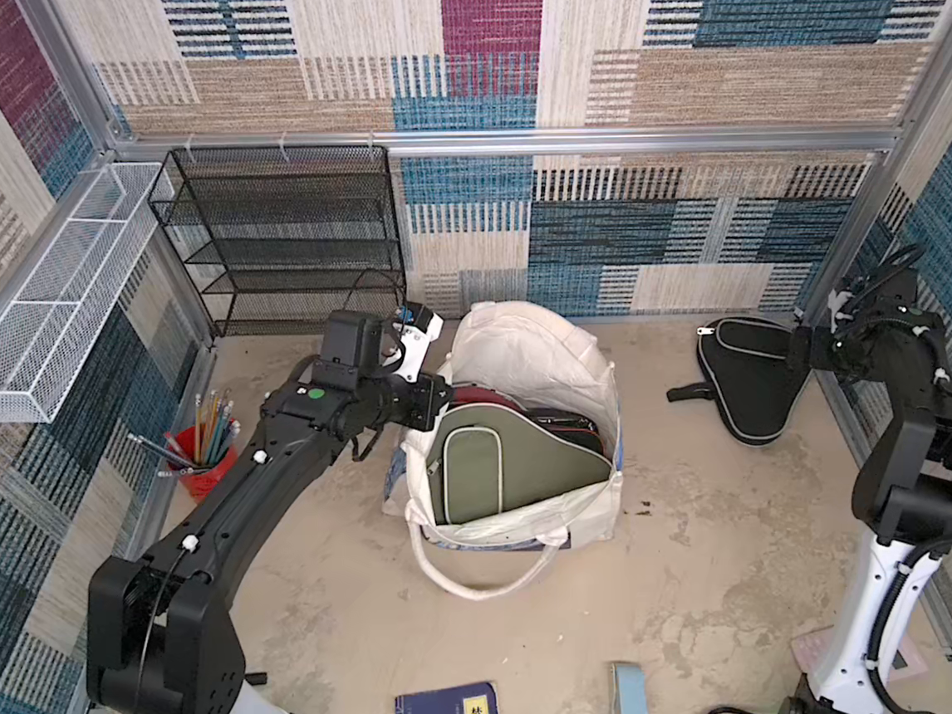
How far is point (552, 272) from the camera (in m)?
1.192
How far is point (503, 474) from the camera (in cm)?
86.5
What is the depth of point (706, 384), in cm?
111.6
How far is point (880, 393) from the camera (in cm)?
106.6
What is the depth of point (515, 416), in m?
0.876
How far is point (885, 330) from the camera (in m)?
0.749
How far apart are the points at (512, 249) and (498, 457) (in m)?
0.452
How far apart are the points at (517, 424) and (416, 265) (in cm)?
43.9
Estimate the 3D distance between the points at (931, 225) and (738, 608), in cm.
62.6
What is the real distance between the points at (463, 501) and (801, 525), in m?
0.522
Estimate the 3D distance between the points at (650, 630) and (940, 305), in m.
0.629
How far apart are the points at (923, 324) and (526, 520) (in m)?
0.520
